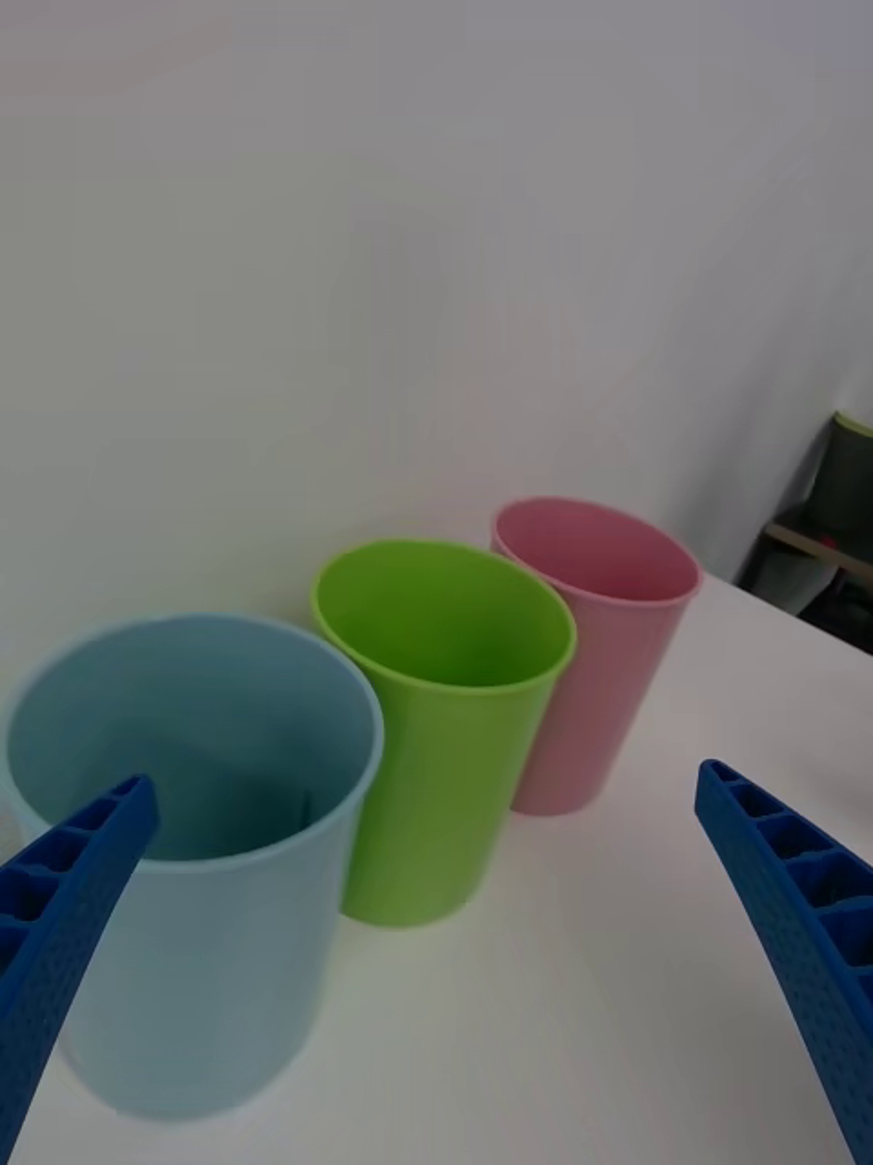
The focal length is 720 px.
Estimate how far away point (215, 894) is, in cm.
27.2
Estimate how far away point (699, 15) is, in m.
0.608
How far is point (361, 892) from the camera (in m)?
0.461
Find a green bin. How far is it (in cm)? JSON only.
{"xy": [439, 783], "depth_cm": 40.5}
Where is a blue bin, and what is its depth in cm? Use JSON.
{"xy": [182, 947], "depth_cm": 28.7}
